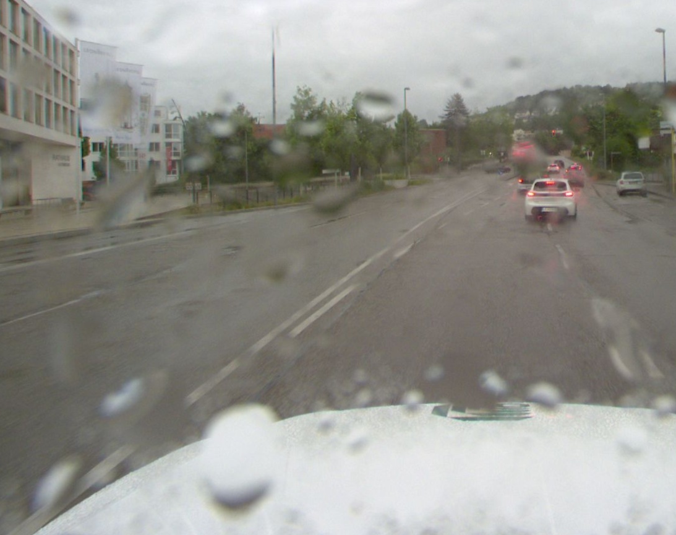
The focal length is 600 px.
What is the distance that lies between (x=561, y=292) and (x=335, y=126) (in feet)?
109

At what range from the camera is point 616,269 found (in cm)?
905

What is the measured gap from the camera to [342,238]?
1515cm

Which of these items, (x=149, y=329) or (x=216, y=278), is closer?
(x=149, y=329)

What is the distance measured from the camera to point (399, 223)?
1880 centimetres

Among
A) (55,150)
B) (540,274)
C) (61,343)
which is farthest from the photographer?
(55,150)

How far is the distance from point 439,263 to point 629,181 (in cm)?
2884

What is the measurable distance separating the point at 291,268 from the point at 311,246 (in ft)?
11.3

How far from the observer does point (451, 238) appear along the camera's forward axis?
14324 mm

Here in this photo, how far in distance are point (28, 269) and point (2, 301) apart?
12.4 ft

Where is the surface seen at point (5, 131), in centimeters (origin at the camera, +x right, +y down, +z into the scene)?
(-2572, -1116, 5432)

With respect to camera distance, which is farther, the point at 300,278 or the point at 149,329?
the point at 300,278

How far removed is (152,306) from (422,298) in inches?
127

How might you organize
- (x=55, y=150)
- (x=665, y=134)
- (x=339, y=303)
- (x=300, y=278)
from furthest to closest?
1. (x=55, y=150)
2. (x=665, y=134)
3. (x=300, y=278)
4. (x=339, y=303)

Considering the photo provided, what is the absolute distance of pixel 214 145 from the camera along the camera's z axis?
82.4m

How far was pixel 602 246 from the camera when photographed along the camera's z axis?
1206 centimetres

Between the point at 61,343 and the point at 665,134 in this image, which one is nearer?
the point at 61,343

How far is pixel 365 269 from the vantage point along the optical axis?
10.2m

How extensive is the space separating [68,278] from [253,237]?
5895 mm

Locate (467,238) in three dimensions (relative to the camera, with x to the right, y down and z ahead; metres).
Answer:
(3.17, -0.65, 14.16)

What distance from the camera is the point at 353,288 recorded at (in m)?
8.48

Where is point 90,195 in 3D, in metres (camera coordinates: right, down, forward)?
(-30.66, -9.72, 86.35)

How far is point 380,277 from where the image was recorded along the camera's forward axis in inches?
363
